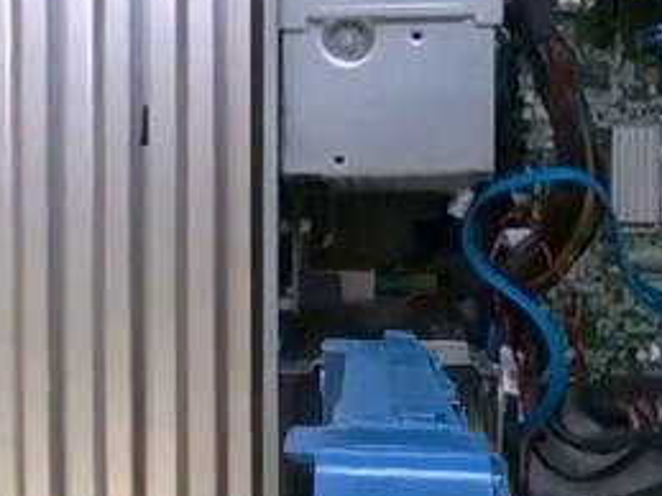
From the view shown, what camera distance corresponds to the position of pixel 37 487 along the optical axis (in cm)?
46.6

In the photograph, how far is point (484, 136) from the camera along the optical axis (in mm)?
299

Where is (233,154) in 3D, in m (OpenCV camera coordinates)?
(-0.045, -0.043, 0.467)

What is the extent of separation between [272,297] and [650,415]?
216mm

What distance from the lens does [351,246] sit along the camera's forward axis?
17.18 inches

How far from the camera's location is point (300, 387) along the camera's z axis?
318 mm

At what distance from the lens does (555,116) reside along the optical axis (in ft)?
1.227

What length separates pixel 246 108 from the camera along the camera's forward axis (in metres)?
0.467

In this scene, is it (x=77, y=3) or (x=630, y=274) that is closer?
(x=630, y=274)

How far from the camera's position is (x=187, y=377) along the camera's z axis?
466 mm

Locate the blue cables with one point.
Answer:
[614,239]

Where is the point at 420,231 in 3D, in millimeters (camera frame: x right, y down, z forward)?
(37, -7, 423)

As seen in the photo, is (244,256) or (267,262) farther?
(244,256)

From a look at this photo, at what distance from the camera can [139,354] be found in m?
0.467

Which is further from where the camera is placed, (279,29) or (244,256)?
(244,256)

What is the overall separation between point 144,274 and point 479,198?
18.9 centimetres

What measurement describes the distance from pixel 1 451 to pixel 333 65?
27.1cm

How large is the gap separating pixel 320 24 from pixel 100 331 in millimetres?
223
